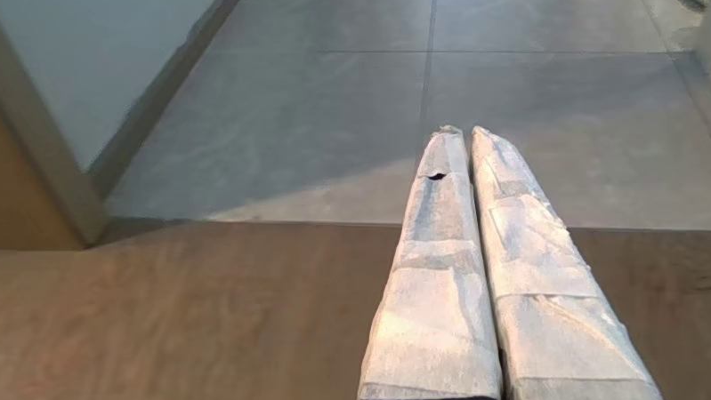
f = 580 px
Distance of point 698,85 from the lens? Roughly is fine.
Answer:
1.25 m
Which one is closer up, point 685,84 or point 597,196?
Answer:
point 597,196
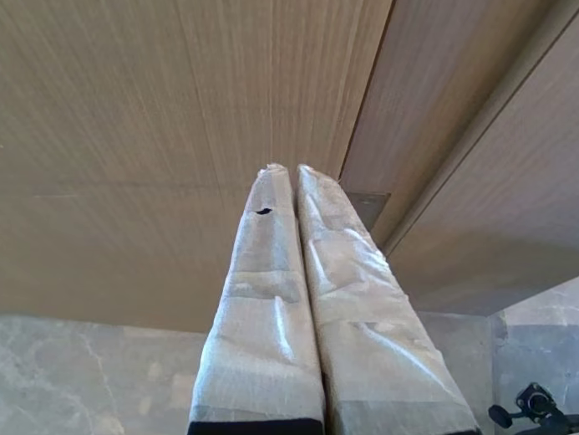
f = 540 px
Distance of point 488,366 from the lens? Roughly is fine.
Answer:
0.69 m
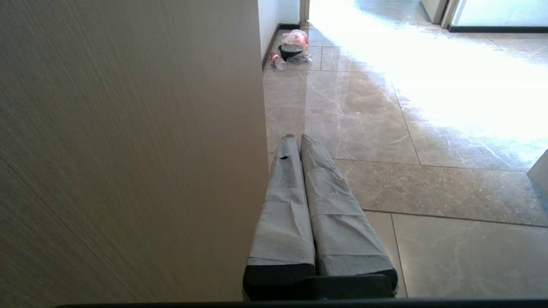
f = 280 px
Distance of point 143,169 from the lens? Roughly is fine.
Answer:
0.21 m
